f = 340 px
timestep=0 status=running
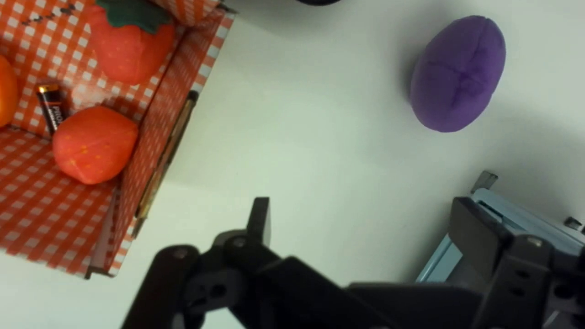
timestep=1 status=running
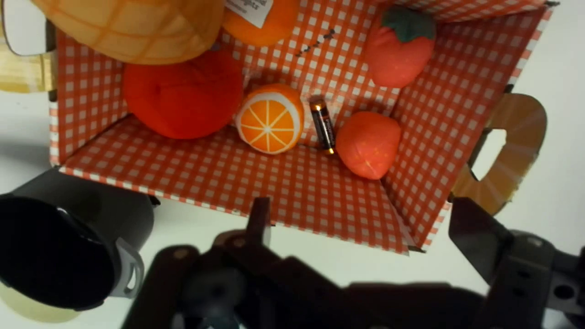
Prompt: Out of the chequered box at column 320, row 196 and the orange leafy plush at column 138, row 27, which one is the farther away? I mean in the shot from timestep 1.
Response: I think the chequered box.

